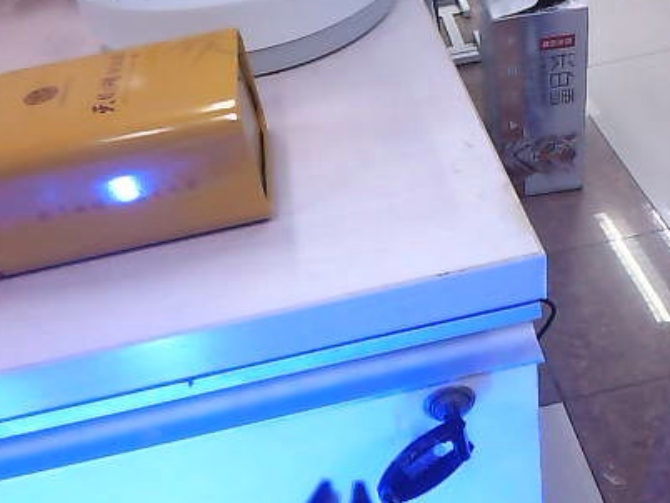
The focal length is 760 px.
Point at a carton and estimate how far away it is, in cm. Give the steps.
Pixel: (532, 17)
Endpoints: (482, 55), (587, 47)
Span in the image = √((587 − 482)² + (55 − 47)²) = 105 px
Physical span ≈ 17.9 cm
Distance = focal length × physical span / span in the image = 760 × 17.9 / 105 = 129.6 cm
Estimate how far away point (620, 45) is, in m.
1.908
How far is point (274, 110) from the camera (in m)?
0.407
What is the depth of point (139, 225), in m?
0.318
